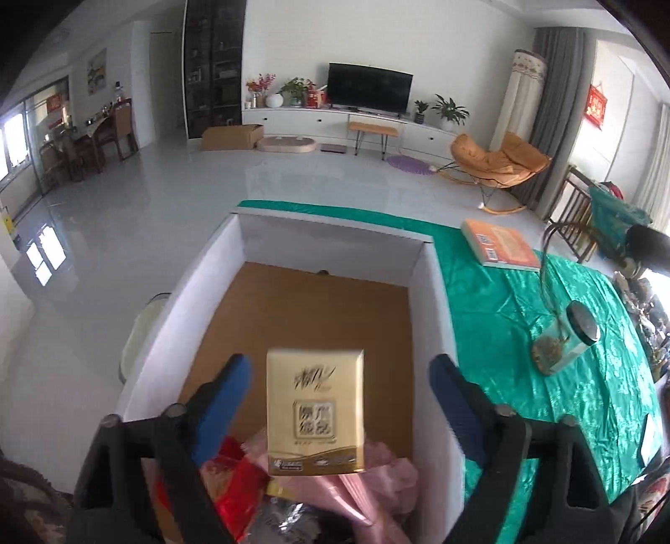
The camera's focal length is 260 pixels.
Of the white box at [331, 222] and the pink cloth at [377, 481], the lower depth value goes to the pink cloth.
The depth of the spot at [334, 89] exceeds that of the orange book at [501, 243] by 157.9 cm.
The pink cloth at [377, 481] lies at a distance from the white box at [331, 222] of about 32.6 cm.
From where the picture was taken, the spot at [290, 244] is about 39.3 cm away.
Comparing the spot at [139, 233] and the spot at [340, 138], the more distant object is the spot at [340, 138].
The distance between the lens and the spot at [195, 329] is 30.1 cm.
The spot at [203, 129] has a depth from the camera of 237.3 cm.
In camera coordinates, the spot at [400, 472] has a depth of 19.1 cm.
